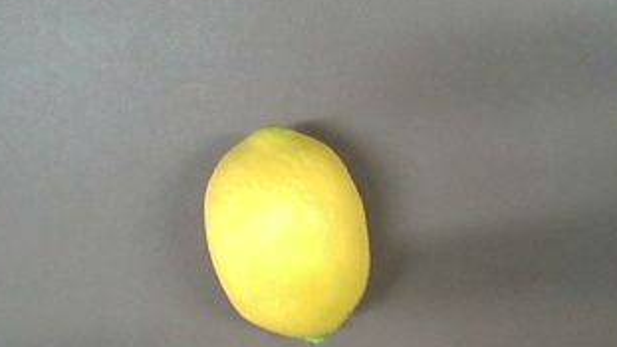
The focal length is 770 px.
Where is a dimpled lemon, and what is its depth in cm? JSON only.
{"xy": [286, 223], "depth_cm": 27.5}
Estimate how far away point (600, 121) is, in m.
0.325
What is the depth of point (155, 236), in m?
0.339
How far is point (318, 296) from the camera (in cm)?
28.8
